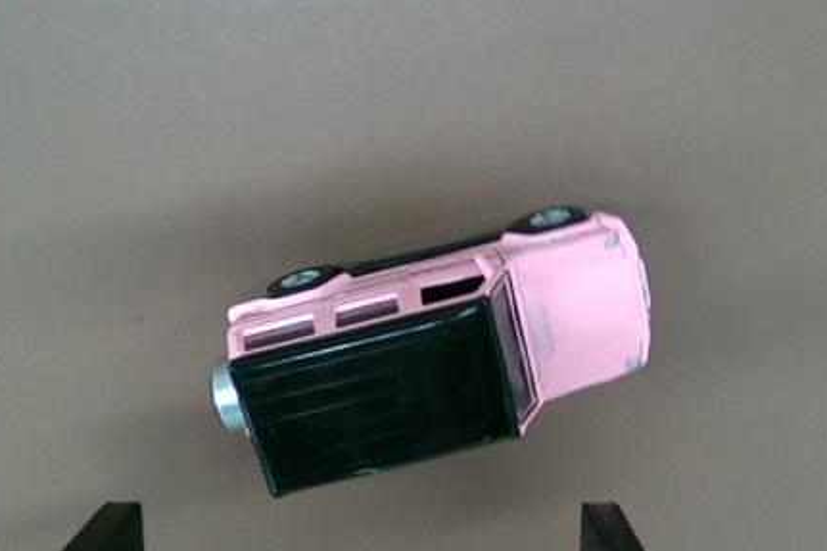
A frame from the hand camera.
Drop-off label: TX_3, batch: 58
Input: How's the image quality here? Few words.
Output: Slightly soft, dim, muted lighting
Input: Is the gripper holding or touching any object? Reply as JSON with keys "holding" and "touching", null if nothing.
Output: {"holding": null, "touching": null}
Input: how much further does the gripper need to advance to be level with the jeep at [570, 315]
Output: 5.4 centimetres more.
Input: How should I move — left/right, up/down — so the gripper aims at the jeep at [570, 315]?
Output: 5.6 centimetres right and 3.5 centimetres up in the tool frame.
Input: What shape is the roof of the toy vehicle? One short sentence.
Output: The roof is roughly rectangular.
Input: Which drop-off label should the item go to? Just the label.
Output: TX_3
